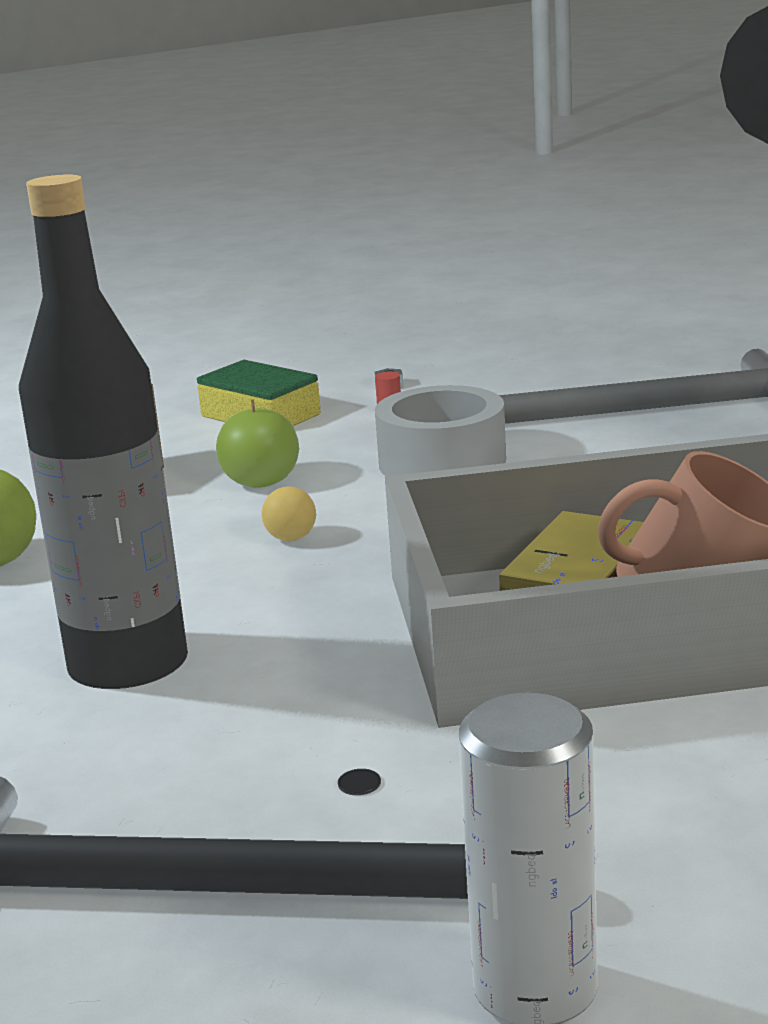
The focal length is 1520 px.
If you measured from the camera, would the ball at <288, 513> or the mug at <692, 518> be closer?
the mug
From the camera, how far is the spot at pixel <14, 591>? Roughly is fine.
106 centimetres
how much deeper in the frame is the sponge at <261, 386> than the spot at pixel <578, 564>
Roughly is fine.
40 centimetres
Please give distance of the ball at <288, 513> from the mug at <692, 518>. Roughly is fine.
33 centimetres
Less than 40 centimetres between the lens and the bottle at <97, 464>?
nope
